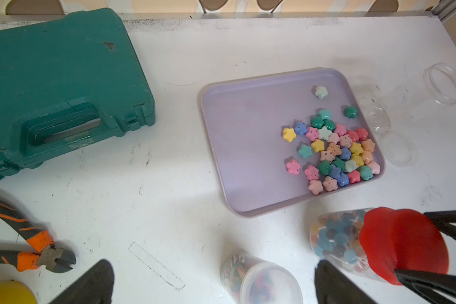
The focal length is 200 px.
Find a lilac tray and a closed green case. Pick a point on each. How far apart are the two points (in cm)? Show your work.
Lilac tray: pixel (208, 126), depth ≈ 34.6 cm
Closed green case: pixel (34, 85), depth ≈ 26.6 cm
Offset in the image plane ≈ 22.9 cm
Depth offset = 34.6 - 26.6 = 8.0 cm
Distance = sqrt(offset in the image plane^2 + depth offset^2) = sqrt(22.9^2 + 8.0^2) = 24.3 cm
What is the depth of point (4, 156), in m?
0.244
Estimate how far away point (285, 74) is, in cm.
39.3
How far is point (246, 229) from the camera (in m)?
0.309
